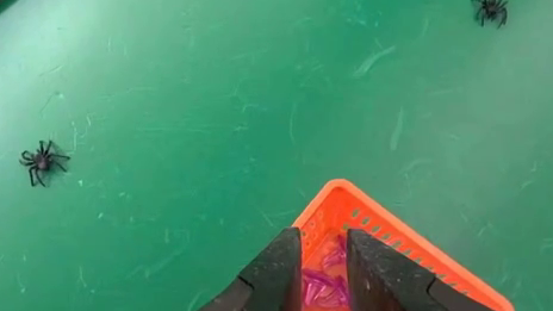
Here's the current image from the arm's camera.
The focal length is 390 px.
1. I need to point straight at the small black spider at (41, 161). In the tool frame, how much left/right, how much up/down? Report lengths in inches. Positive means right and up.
[-7.3, -1.0]
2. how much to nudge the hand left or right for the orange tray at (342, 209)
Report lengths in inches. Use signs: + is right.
+0.8
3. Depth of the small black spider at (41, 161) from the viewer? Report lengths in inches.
10.6
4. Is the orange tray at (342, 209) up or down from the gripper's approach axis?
down
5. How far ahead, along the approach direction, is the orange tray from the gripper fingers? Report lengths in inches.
4.1
